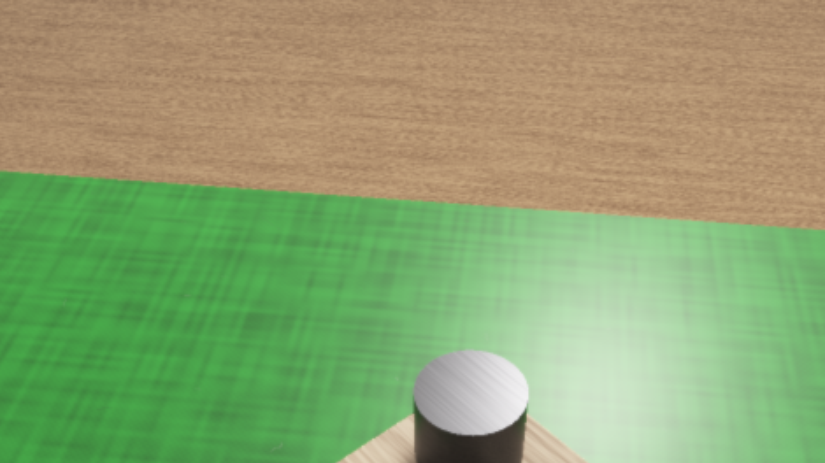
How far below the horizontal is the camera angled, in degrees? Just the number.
39
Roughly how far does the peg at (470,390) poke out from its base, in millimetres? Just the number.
29
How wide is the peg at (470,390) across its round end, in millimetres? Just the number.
36
